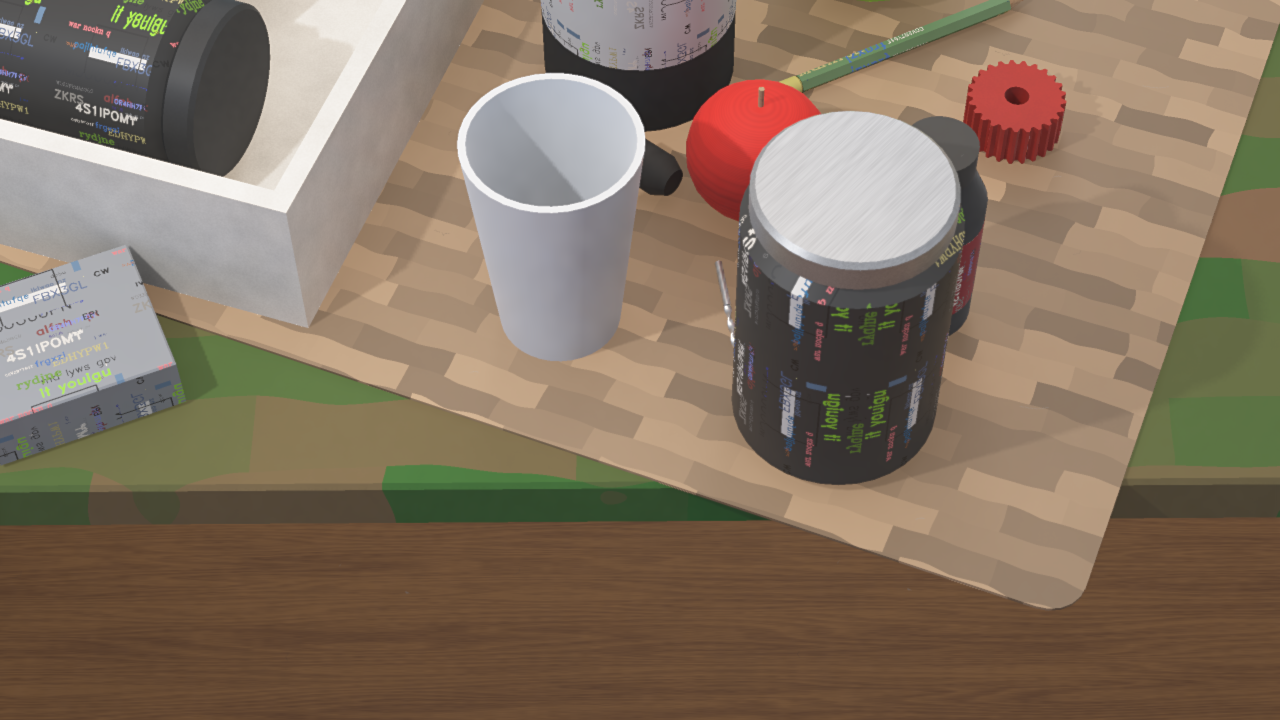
Range to the cup near x=557, y=247 in cm? A rough figure will do.

Approx. 92 cm

Estimate the camera's range to the gear near x=1015, y=111. In cm, please. A rough figure will do.

Approx. 105 cm

So how far away from us is the spot at x=416, y=10 in this picture in cm? A rough figure will do.

Approx. 103 cm

